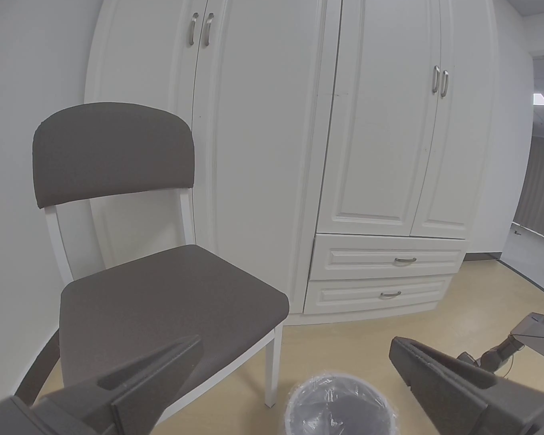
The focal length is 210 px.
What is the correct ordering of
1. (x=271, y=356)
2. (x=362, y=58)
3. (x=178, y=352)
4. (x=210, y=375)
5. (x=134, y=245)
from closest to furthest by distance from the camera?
1. (x=178, y=352)
2. (x=210, y=375)
3. (x=271, y=356)
4. (x=362, y=58)
5. (x=134, y=245)

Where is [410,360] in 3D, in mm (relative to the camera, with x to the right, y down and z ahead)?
(54, 56, 59)

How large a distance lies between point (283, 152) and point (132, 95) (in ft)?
1.628

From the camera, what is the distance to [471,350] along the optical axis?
57.2cm

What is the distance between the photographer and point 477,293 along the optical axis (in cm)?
97.7

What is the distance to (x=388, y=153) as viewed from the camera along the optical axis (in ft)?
2.015

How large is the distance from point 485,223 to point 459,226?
1292mm

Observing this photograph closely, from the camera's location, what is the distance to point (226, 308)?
33.3cm

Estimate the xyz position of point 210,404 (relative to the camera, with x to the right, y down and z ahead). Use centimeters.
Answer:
(-20.6, 56.2, 47.6)

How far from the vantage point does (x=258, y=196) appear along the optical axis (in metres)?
0.640

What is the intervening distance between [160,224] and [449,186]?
107.7 cm

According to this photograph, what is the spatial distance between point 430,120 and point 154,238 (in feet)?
3.414

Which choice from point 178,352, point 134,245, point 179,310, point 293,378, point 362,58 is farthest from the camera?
point 134,245

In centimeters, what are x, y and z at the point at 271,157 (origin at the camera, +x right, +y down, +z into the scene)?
(-0.3, -17.8, 60.6)

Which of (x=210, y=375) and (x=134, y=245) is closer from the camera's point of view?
(x=210, y=375)

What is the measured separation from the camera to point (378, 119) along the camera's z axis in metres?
0.580

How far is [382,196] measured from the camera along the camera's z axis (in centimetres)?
66.0

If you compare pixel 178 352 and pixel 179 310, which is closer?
pixel 178 352

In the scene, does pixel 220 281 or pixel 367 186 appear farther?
pixel 367 186

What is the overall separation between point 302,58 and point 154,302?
70.1 cm

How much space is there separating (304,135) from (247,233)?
351 mm

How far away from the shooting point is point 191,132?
0.569 metres

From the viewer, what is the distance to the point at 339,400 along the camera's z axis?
0.373m
